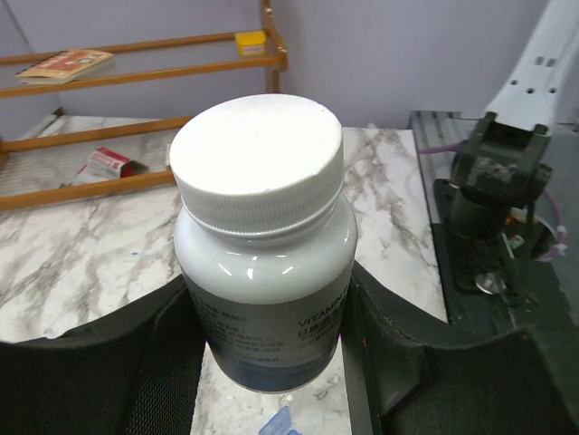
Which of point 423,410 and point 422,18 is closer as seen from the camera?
point 423,410

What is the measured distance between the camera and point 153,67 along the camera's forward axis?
503mm

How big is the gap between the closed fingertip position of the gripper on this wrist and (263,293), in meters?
0.07

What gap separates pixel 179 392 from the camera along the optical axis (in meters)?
0.10

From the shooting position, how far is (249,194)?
6.6cm

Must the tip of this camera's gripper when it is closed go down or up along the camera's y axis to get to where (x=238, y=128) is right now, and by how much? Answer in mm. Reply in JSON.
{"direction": "up", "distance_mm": 40}

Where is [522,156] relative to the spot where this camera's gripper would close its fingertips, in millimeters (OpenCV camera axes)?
(227, -81, 186)

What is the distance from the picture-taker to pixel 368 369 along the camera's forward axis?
92 mm

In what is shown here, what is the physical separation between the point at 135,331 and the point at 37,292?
1.410ft

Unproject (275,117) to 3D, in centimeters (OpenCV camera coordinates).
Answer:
(-0.4, -2.5, 8.3)

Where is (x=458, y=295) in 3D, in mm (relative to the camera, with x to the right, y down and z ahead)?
(182, 81, 388)

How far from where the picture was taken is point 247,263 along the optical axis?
0.264ft

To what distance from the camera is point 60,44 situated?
2.213 feet

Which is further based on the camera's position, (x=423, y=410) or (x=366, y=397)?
(x=366, y=397)

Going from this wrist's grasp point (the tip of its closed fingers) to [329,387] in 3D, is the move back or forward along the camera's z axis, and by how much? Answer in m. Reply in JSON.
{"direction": "forward", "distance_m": 0.173}

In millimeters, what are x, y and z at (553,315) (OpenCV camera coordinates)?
(269, 96, 362)

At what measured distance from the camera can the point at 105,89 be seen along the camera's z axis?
71.9cm

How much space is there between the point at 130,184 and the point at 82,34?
360 mm

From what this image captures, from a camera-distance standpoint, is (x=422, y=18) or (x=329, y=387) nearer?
(x=329, y=387)

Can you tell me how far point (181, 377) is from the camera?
0.10 metres

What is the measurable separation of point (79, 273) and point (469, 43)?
0.68 m

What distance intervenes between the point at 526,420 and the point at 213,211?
0.06 metres

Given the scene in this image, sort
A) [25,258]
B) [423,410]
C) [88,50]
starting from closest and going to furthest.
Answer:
[423,410] → [25,258] → [88,50]

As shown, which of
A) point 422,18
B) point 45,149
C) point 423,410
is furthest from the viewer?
point 45,149

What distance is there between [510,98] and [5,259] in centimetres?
61.4

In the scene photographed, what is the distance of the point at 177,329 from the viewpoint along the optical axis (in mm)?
98

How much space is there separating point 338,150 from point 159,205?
1.589 feet
